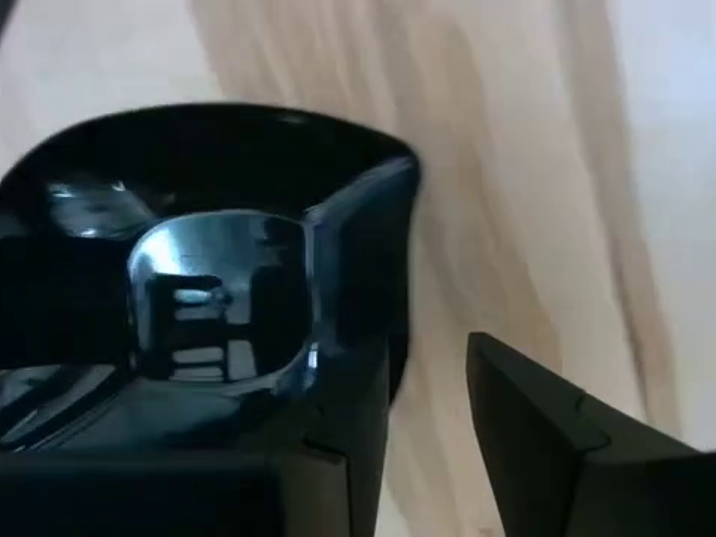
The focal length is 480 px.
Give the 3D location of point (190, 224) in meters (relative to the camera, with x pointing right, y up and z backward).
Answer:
(-0.036, 0.009, -0.107)

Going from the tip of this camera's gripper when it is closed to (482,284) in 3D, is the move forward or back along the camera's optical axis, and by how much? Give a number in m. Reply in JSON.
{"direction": "forward", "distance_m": 0.025}

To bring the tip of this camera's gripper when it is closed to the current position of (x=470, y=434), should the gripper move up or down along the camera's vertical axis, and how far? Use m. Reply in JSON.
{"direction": "down", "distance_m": 0.028}

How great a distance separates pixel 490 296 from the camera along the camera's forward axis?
0.134 metres

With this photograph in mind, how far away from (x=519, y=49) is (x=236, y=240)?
0.298ft

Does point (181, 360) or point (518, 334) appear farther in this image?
point (518, 334)

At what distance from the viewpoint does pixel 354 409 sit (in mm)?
69

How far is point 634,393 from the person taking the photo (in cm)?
13.9

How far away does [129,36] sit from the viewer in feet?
0.402

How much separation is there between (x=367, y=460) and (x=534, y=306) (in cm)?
8.1

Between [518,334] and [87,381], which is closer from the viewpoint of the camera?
[87,381]

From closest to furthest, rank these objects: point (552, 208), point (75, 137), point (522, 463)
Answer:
point (522, 463) → point (75, 137) → point (552, 208)

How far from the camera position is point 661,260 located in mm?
136

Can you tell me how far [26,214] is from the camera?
4.15 inches

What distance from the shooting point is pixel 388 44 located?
12.6 centimetres

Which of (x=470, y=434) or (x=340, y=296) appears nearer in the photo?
(x=340, y=296)

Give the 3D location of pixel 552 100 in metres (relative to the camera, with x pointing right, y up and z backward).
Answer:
(0.054, 0.046, -0.130)

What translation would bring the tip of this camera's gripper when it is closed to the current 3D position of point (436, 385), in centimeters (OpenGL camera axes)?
(0.6, -1.3, -2.7)

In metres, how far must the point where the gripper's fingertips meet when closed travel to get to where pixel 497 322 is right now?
0.035

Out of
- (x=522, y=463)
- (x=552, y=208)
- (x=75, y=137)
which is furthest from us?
(x=552, y=208)

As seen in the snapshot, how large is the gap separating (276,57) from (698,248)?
13.1 cm

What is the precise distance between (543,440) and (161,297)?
83 millimetres

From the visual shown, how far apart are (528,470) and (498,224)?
0.250 ft

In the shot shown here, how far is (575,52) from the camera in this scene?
12.9 cm

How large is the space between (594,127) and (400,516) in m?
0.124

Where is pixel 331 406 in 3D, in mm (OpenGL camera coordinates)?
(-4, -20, -70)

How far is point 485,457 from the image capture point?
91mm
